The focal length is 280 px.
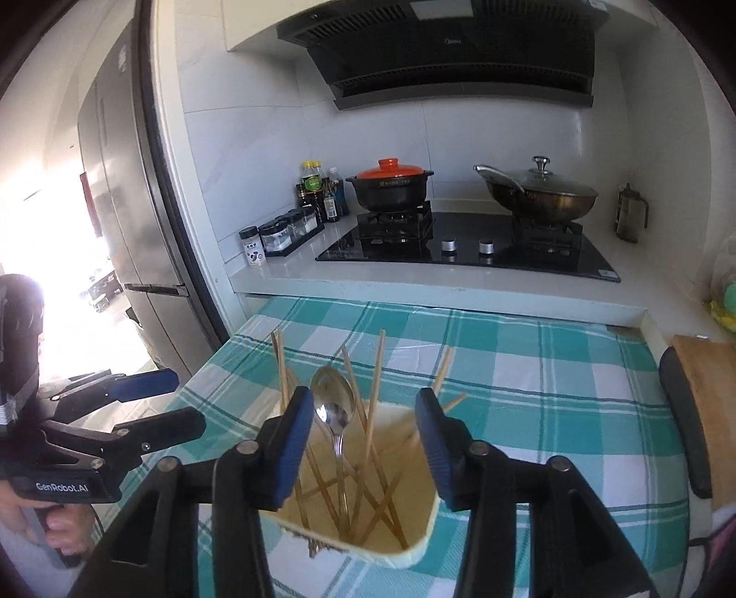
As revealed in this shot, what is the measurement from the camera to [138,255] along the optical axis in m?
0.827

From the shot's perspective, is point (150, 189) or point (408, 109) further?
point (408, 109)

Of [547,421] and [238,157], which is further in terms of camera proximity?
[238,157]

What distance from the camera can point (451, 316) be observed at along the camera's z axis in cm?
51.7

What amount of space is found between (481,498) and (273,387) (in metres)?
0.435

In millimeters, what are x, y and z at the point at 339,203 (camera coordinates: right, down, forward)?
(-90, -442, 1023)

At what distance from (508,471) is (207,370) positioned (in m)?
0.572

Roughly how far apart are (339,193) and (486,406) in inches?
36.74

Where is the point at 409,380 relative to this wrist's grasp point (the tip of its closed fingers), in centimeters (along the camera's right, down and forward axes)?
(6.9, 5.7, 28.8)

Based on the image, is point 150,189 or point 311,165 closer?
point 150,189

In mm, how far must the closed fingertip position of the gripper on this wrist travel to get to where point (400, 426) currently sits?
120

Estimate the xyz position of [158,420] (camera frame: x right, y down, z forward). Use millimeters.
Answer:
(-103, 52, 108)

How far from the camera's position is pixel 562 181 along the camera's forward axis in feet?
1.632

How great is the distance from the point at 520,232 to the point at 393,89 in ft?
1.995

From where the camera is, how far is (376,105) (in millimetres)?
815

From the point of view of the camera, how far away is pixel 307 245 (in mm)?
839

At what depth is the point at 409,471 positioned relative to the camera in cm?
21.8

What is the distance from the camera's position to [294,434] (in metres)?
0.094

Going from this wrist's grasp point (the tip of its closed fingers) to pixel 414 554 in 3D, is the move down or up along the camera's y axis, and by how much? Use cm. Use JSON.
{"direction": "down", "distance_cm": 11.5}

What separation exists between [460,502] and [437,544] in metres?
0.236

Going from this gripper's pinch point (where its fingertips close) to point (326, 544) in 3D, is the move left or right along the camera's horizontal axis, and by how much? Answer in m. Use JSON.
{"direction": "left", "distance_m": 0.027}

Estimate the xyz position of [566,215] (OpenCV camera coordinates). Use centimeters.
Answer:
(47.5, -23.8, 50.1)

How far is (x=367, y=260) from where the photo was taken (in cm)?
65.7

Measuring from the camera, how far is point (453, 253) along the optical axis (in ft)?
1.998

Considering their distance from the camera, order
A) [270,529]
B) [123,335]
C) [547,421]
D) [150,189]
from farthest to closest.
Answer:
[123,335] → [150,189] → [547,421] → [270,529]

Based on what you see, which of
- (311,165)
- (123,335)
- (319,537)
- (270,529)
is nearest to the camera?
(319,537)

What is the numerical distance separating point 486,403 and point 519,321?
0.647ft
